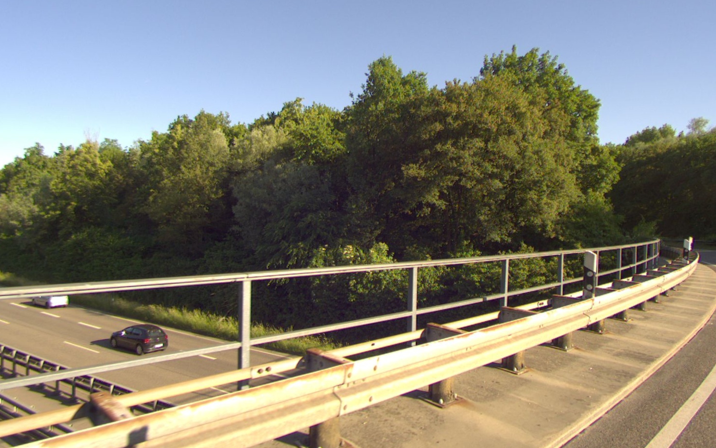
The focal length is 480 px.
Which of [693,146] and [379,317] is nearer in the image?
[379,317]

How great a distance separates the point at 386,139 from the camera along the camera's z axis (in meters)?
31.4

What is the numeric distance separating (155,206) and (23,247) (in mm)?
33114

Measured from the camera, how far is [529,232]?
3342 cm

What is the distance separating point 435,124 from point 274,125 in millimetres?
31583

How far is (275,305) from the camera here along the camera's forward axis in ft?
114

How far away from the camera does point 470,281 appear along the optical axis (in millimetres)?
28498

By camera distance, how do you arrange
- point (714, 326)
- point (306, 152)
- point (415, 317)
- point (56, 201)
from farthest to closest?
1. point (56, 201)
2. point (306, 152)
3. point (415, 317)
4. point (714, 326)

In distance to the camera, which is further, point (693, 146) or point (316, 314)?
point (693, 146)

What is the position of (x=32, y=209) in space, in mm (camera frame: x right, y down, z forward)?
(-39860, -1698, 56770)

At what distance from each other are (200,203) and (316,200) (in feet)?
39.0

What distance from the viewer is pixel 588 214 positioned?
35.5 m

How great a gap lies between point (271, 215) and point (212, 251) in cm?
729

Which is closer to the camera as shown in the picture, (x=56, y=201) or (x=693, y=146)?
(x=56, y=201)

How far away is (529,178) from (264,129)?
27.2 m

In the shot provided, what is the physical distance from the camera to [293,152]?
4544 centimetres

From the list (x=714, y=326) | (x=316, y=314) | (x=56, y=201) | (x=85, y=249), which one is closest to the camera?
(x=714, y=326)

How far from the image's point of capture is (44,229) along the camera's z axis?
192ft

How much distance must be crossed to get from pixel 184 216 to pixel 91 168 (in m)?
23.4

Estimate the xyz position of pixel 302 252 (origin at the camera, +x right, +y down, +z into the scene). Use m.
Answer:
(-3.85, 1.86, 33.13)

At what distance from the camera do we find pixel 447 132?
29.5 meters

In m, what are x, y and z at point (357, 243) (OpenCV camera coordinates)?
(-0.05, 1.35, 34.09)

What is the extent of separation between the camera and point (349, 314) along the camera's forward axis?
31.4m
